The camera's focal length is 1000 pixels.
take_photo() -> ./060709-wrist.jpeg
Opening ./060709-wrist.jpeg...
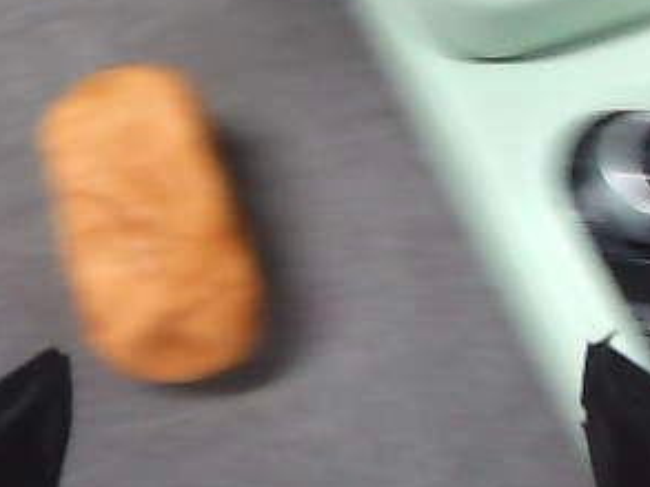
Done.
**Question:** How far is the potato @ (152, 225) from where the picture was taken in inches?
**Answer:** Approx. 10.7 in

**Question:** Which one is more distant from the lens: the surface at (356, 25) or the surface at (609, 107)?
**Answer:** The surface at (356, 25)

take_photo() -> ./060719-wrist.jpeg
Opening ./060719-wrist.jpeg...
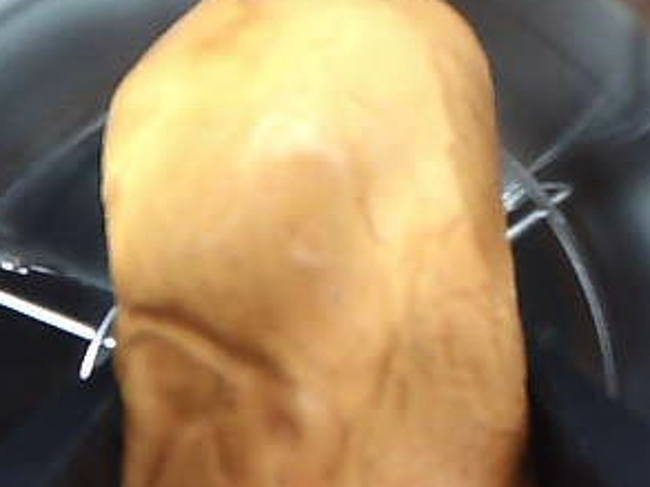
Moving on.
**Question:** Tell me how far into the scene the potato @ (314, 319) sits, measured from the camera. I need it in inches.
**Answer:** Approx. 4.1 in

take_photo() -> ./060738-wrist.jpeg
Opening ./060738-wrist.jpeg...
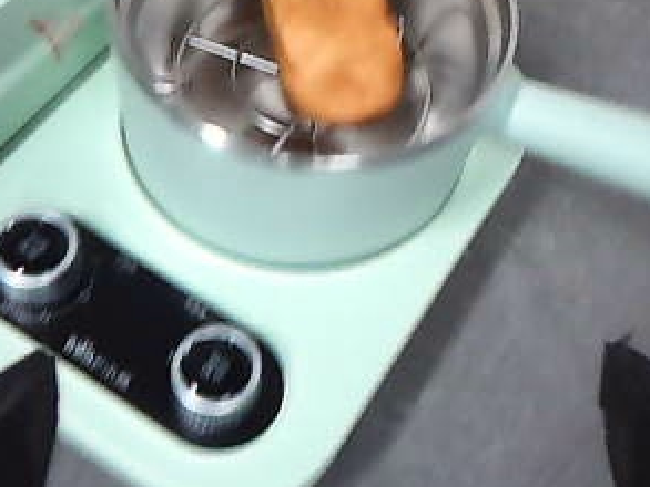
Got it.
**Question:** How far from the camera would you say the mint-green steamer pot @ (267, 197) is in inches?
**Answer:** Approx. 14.1 in

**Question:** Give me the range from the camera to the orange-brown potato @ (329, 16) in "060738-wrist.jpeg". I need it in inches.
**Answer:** Approx. 14.4 in

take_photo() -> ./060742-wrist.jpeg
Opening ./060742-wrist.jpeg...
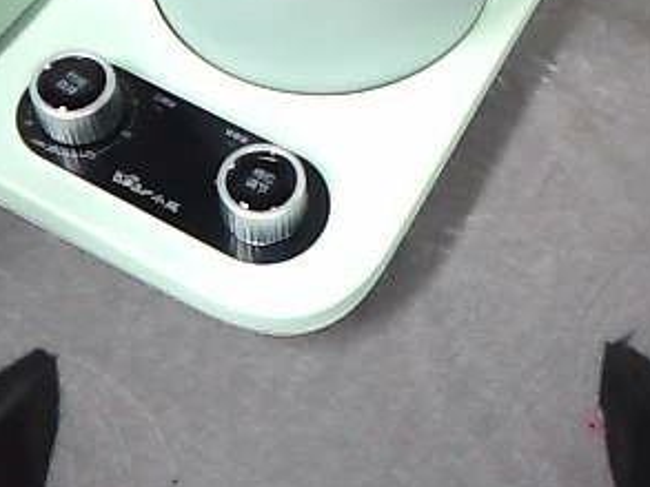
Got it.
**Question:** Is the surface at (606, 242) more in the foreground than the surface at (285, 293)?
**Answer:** No

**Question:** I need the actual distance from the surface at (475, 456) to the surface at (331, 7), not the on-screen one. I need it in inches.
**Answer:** Approx. 7.2 in

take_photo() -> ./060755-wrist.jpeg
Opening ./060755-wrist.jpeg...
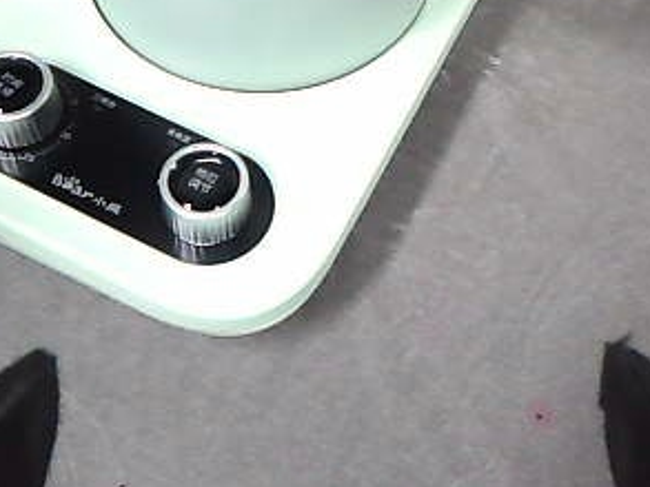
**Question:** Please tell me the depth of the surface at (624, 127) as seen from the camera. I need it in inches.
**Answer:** Approx. 18.5 in

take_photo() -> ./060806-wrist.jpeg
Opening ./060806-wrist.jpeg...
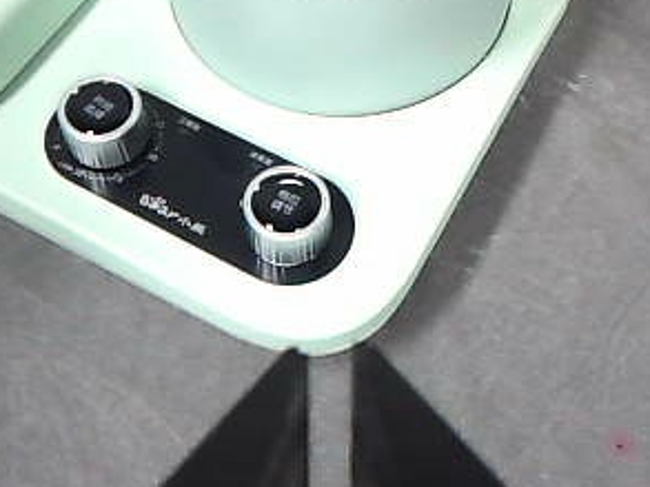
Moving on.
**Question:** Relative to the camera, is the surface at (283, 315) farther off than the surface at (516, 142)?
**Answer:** No

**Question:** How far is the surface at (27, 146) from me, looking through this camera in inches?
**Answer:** Approx. 15.8 in

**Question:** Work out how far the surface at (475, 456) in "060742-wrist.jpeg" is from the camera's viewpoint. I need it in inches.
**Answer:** Approx. 15.7 in

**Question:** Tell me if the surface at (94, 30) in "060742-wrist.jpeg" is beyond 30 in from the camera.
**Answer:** No

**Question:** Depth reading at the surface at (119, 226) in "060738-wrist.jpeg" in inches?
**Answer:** Approx. 16.2 in

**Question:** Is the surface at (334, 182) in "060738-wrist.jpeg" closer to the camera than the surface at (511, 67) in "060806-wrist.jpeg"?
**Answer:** Yes

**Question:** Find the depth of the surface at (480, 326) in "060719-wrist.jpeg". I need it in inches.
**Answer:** Approx. 4.3 in

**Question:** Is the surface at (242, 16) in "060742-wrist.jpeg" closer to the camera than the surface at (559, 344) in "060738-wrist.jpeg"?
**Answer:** Yes

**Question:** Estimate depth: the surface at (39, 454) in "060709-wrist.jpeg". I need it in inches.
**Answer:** Approx. 4.4 in

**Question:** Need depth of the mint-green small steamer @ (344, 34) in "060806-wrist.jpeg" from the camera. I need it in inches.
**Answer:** Approx. 14.2 in

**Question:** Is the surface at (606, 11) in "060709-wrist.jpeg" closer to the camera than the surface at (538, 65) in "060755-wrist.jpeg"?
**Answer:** Yes

